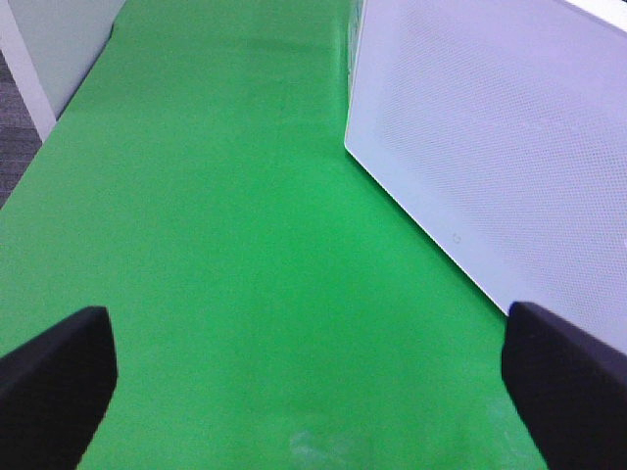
In this picture, how far from the camera is the spot at pixel (245,176), in centimetres?

52.7 cm

Work out which of the spot at pixel (372,427) and the spot at pixel (89,303) is closer to the camera.

the spot at pixel (372,427)

Between the spot at pixel (621,374) and the spot at pixel (126,92), which is nearer the lens?

the spot at pixel (621,374)

How far from the spot at pixel (372,427) is the spot at pixel (245,54), in centimetres?

52.6 cm

Find the distance between the spot at pixel (331,29) and the camera. In centimetres, please.

74.3 cm

Tell me the distance from the viewpoint to the spot at pixel (245,54). In centimetres, please.

68.9 cm

